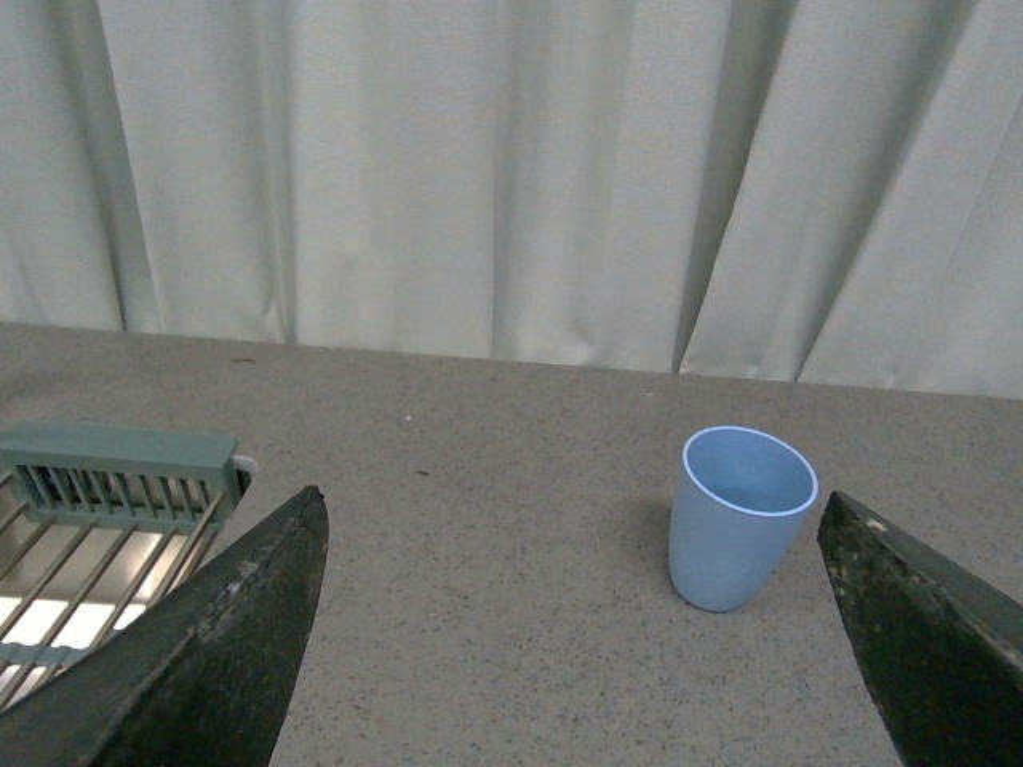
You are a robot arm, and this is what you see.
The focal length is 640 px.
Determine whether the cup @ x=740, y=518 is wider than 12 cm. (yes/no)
No.
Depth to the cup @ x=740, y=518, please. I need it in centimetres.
35.2 cm.
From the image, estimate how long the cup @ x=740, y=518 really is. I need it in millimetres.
120 mm.
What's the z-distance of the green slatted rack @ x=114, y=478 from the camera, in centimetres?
50.3 cm.
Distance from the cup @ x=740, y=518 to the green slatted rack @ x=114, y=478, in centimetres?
46.8 cm.
